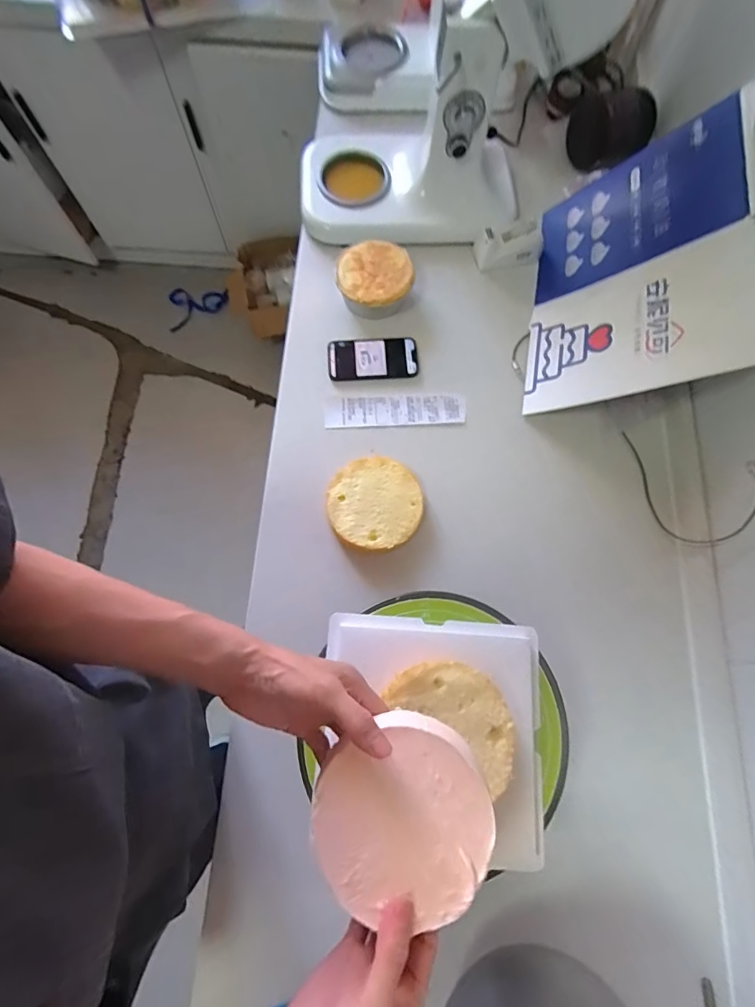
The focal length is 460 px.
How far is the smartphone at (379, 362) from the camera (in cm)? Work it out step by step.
Opposite edges: (327, 362), (418, 357)
Actual span across the line of sight ≈ 15.2 cm
Apparent span = sqrt((418 - 327)^2 + (362 - 357)^2) = 91 px
Depth = focal length * actual span / apparent span = 460 * 15.2 / 91 = 76.8 cm
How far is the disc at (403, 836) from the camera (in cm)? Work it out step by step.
Opposite edges: (416, 713), (416, 934)
Actual span across the line of sight ≈ 17.6 cm
Apparent span = 934 - 713 = 221 px
Depth = focal length * actual span / apparent span = 460 * 17.6 / 221 = 36.6 cm
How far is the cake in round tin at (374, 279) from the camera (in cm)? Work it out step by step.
Opposite edges: (335, 279), (414, 279)
Actual span across the line of sight ≈ 13.4 cm
Apparent span = 414 - 335 = 79 px
Depth = focal length * actual span / apparent span = 460 * 13.4 / 79 = 78.0 cm
